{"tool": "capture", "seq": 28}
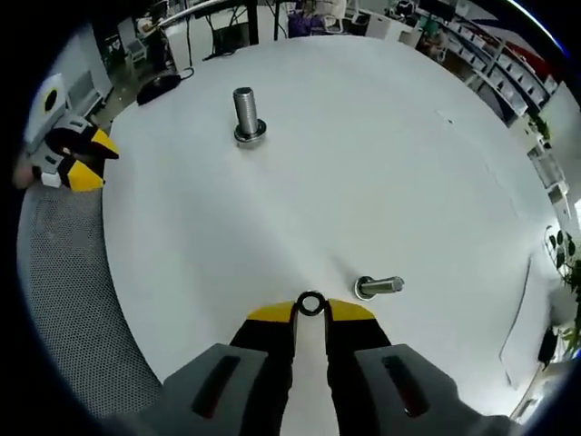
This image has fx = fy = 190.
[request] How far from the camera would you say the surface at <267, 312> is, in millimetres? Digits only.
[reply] 90
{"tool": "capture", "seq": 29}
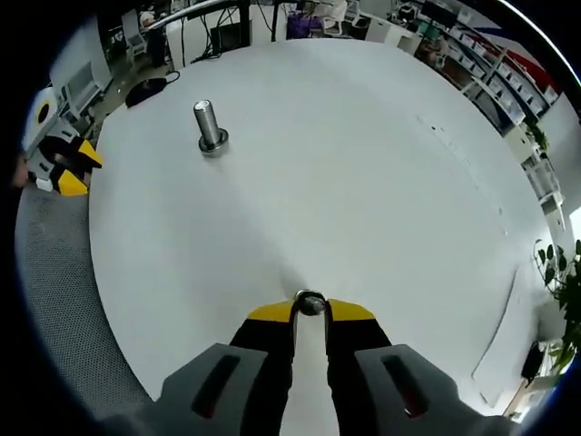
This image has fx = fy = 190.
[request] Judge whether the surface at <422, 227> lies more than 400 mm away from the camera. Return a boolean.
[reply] False
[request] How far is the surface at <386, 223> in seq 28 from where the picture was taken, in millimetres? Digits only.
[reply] 175
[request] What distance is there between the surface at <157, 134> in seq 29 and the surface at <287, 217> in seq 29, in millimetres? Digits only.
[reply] 246
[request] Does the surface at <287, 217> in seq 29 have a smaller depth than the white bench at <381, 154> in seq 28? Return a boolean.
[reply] True
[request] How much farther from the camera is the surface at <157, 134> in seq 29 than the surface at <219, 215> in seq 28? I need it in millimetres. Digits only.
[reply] 42
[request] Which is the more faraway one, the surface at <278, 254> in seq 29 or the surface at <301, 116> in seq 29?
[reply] surface at <301, 116> in seq 29
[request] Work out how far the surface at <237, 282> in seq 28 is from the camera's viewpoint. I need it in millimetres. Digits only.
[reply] 148
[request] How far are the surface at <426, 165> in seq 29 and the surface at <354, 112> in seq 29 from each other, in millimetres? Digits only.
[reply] 136
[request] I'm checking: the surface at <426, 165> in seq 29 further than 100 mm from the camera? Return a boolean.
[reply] True
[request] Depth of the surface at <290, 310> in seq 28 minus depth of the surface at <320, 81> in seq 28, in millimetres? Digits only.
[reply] -176
